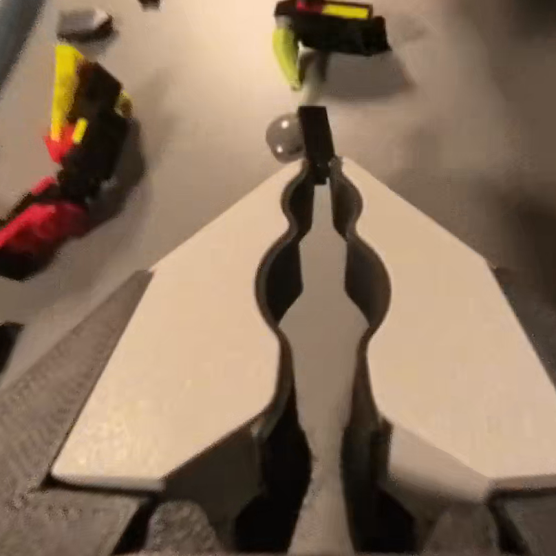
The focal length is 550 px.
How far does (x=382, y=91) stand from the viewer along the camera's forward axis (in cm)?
18.3

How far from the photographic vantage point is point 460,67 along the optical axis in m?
0.18

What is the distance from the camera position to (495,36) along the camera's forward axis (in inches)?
6.88

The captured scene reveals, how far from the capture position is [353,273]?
0.358 ft

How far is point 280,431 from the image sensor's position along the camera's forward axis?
7.2 cm

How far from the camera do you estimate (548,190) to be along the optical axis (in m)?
0.15

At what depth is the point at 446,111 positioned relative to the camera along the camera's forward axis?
0.17 metres

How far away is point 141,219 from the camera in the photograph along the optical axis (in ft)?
0.65
